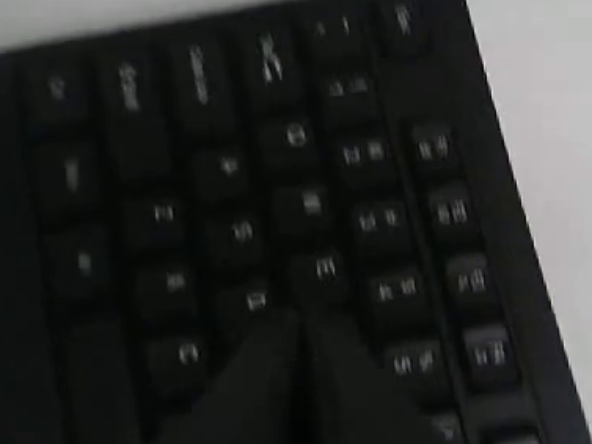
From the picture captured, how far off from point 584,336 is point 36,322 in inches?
5.76

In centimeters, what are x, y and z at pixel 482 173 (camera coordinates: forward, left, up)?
(20.4, -4.9, 1.3)

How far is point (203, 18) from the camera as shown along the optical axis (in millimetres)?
210

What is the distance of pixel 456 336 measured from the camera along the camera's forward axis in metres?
0.196

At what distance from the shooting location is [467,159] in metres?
0.204

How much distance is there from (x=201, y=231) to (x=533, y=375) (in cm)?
9.0

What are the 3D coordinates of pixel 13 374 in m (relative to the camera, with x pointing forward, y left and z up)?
(0.194, 0.070, -0.038)

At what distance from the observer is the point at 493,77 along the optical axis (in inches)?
9.03

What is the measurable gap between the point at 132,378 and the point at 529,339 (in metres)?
0.099

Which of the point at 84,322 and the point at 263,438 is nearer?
the point at 263,438

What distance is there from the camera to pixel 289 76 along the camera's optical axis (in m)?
0.205

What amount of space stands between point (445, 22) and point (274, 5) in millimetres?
47

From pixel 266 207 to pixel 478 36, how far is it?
8.7cm

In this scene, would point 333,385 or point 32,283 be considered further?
point 32,283

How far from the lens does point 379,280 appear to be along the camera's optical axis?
0.644 ft

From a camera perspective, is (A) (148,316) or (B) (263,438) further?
(A) (148,316)

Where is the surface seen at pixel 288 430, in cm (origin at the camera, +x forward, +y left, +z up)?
(8.6, 0.1, -2.3)

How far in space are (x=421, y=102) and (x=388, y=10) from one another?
1.08 inches

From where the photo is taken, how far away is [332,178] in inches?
7.93

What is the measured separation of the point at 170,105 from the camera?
0.204m

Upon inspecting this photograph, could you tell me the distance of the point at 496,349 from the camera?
195 millimetres
